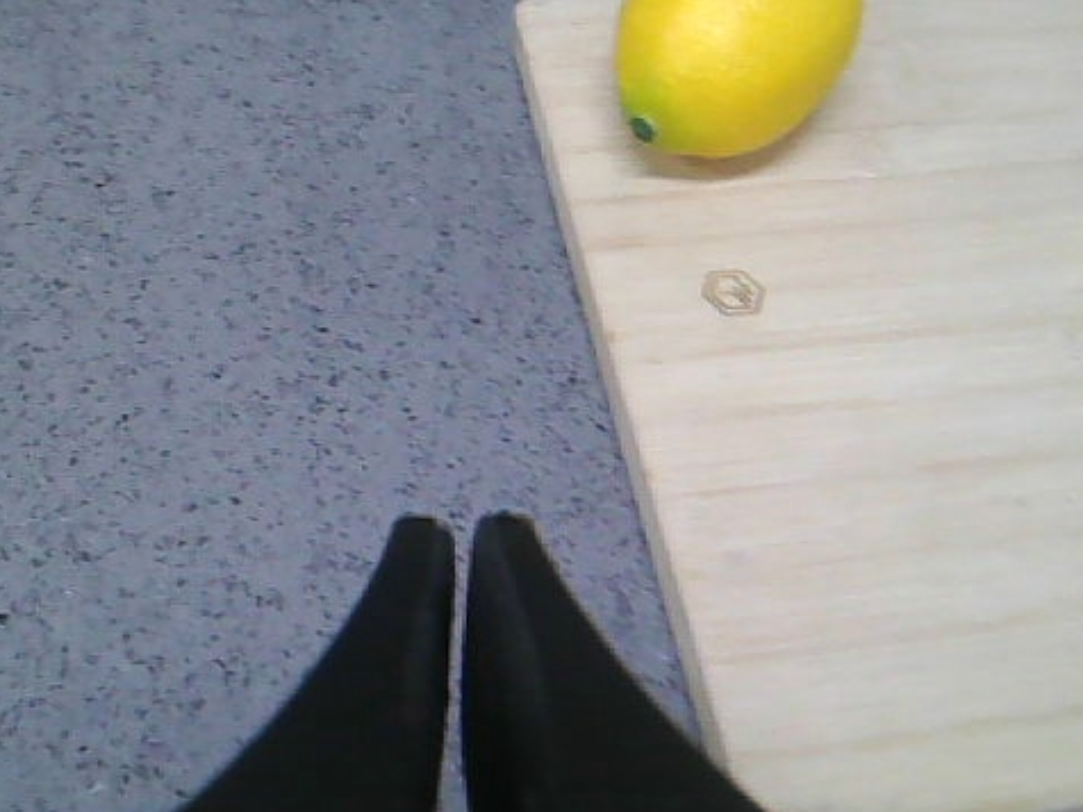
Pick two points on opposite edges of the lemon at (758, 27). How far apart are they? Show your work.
Physical size ≈ 6.9 cm
Opposite edges: (619, 27), (858, 27)
Size in the image = 858 - 619 = 239 px
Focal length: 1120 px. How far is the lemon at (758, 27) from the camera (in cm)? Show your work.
Distance = focal length * physical size / size in the image = 1120 * 6.9 / 239 = 32.3 cm
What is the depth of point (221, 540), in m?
0.291
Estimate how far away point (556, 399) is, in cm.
32.2
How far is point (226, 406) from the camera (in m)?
0.316
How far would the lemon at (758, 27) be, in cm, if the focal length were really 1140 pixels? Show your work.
Distance = focal length * physical size / size in the image = 1140 * 6.9 / 239 = 32.9 cm
